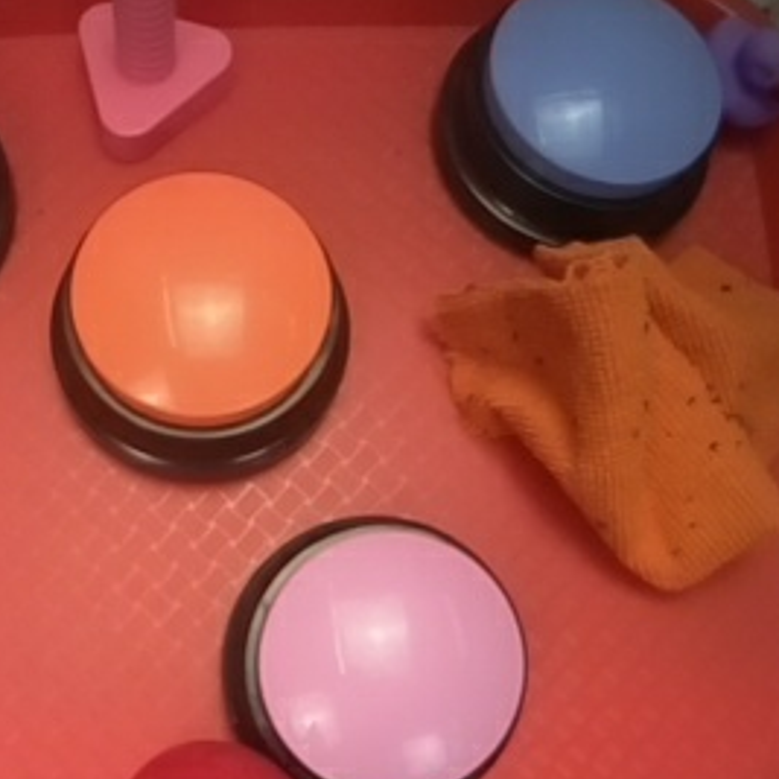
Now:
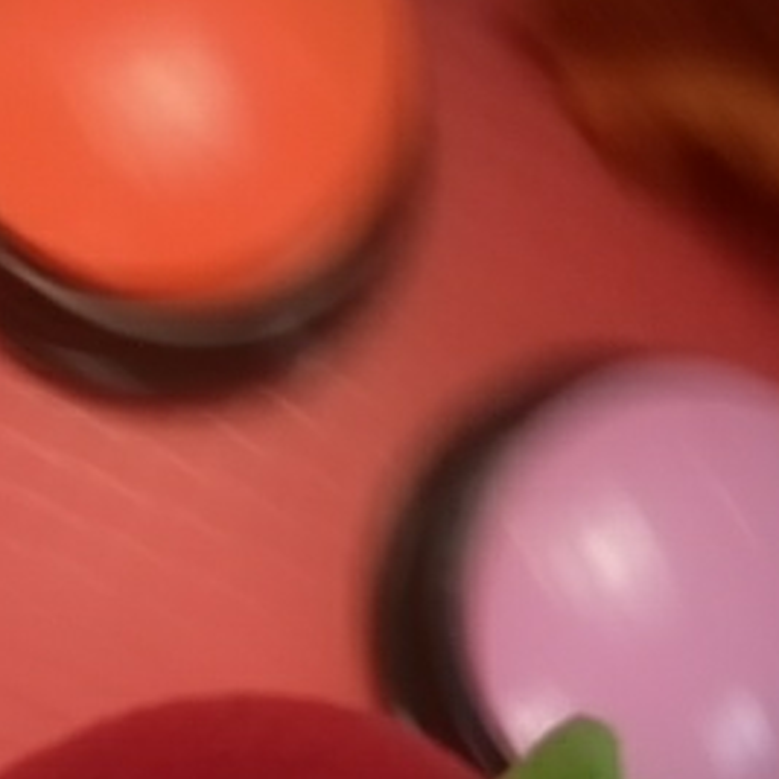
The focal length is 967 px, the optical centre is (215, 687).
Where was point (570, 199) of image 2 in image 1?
[433, 435]
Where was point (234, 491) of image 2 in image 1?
[180, 539]
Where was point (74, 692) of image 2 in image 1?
[51, 621]
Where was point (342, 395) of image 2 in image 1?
[260, 505]
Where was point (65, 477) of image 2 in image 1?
[88, 501]
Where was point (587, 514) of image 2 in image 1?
[345, 599]
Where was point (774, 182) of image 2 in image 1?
[540, 456]
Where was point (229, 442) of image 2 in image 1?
[186, 511]
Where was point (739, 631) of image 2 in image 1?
[413, 690]
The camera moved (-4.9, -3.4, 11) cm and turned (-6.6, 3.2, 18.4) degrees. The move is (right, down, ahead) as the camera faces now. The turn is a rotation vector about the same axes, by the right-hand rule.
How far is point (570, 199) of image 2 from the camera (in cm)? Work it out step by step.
In image 1: (433, 435)
Lens distortion: too large to triangulate
Depth ~ 17.5 cm
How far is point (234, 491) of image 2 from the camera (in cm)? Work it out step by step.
In image 1: (180, 539)
Lens distortion: small
Corrected for the turn = (180, 539) rotated by (6.6, -3.2, -18.4) degrees = (61, 451)
Parallax in x = 61 - 234 = -173 px
Pixels from centre = 61 - 215 = -154 px
Depth = (focal length * move right - pixels from centre * move ahead) / parallax = (967 * (-4.9) - (-154) * 11) / (-173) = (-4738.3 - (-1694)) / (-173) = -3044.3 / (-173) = 17.6 cm
